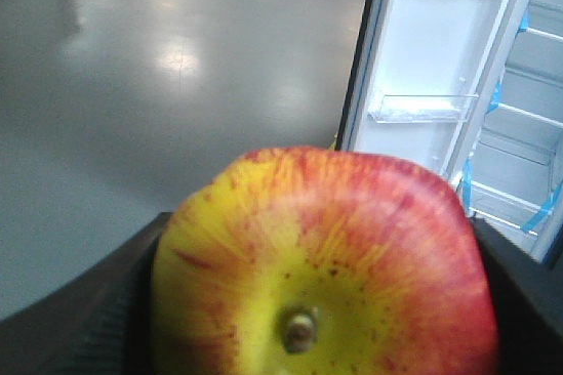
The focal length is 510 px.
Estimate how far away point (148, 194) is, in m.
1.917
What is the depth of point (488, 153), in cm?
194.4
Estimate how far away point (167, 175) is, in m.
2.021
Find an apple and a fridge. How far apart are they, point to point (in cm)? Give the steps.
Apple: pixel (320, 266), depth ≈ 8.8 cm
Fridge: pixel (468, 3), depth ≈ 123.1 cm
Gap across the image ≈ 47.3 cm
Depth gap = 123.1 - 8.8 = 114.3 cm
Total distance = √(gap across the image² + depth gap²) = √(47.3² + 114.3²) = 123.7 cm
